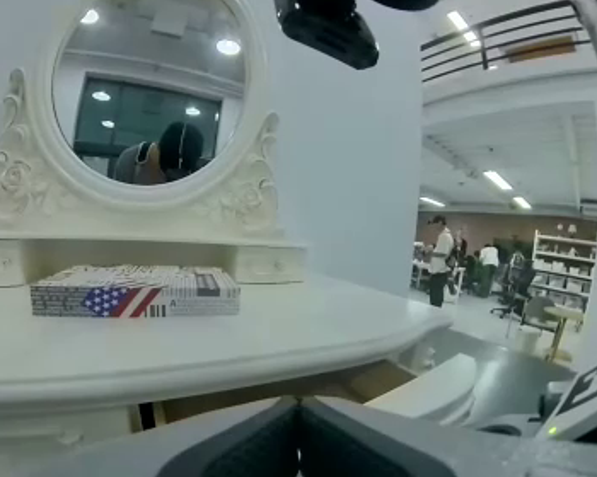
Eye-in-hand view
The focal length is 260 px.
For my depth test, please say which of point 241,304 and point 495,312 is the farther object. Tell me briefly.
=> My answer is point 495,312.
How far is point 231,217 from where the picture was taken? Tell me briefly.
=> Point 231,217 sits about 0.599 meters away.
Tell me the distance from the viewpoint to point 200,162. Tell me briefly.
=> I'd say 0.587 meters.
I want to know how far point 200,162 is from point 290,155. Tell me briefly.
=> About 0.240 meters apart.
